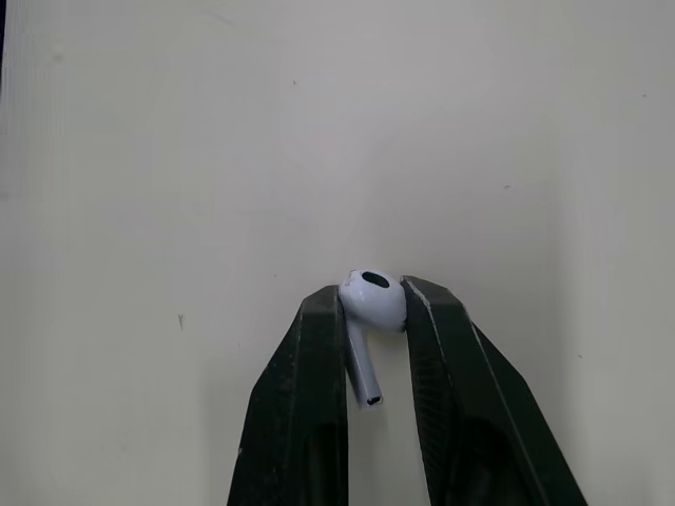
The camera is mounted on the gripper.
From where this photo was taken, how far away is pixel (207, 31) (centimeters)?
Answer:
10.5 centimeters
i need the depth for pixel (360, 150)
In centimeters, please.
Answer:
10.2 centimeters
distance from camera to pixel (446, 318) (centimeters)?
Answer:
7.6 centimeters
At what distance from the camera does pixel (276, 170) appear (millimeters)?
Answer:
103 millimeters
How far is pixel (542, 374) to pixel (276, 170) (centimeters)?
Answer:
8.2 centimeters
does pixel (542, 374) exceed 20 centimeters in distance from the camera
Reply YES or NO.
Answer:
NO
